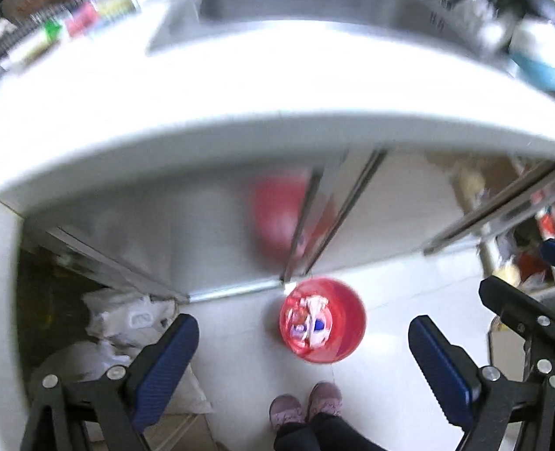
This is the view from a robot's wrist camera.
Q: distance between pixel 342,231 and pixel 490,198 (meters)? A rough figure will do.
Approximately 0.37 meters.
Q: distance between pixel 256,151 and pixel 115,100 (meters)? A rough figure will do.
Approximately 0.11 meters.
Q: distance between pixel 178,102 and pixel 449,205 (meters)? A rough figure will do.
Approximately 0.51 meters.
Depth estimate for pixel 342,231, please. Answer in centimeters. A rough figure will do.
Its depth is about 48 centimeters.
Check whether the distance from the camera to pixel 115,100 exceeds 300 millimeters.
no
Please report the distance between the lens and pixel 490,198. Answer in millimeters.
It's 457 millimeters away.
